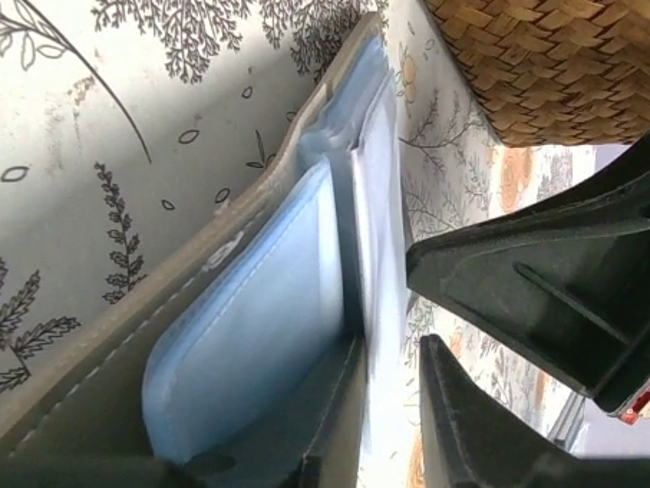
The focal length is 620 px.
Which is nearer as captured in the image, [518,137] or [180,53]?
[180,53]

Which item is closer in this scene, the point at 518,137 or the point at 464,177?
the point at 464,177

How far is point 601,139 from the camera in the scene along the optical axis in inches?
11.20

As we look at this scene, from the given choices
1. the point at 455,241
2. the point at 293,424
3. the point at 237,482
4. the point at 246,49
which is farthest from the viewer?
the point at 455,241

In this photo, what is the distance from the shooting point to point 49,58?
101 mm

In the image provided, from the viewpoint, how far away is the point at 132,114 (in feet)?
0.380

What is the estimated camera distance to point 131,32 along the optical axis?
4.50 inches

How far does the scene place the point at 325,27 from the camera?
6.61 inches

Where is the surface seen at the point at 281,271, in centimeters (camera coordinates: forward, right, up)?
(10.2, -0.7, -0.5)

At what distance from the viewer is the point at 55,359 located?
0.317 ft

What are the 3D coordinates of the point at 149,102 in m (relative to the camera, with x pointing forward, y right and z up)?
(0.119, -0.032, 0.026)

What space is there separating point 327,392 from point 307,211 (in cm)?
3.1

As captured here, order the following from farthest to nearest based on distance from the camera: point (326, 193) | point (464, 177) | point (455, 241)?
point (464, 177) → point (455, 241) → point (326, 193)

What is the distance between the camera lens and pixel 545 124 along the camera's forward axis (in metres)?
0.278

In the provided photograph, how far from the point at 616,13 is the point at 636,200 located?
0.205 ft

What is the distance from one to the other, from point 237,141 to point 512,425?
8.7cm

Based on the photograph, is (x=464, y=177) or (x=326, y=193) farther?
(x=464, y=177)

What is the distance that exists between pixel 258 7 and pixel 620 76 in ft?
0.514

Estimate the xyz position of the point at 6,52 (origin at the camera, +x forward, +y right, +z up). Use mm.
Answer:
(96, -45, 27)

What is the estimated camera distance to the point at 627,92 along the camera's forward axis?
0.239 metres

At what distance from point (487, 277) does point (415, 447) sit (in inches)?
3.79

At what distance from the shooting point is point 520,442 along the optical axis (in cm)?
7.8

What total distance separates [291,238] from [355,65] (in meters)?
0.070
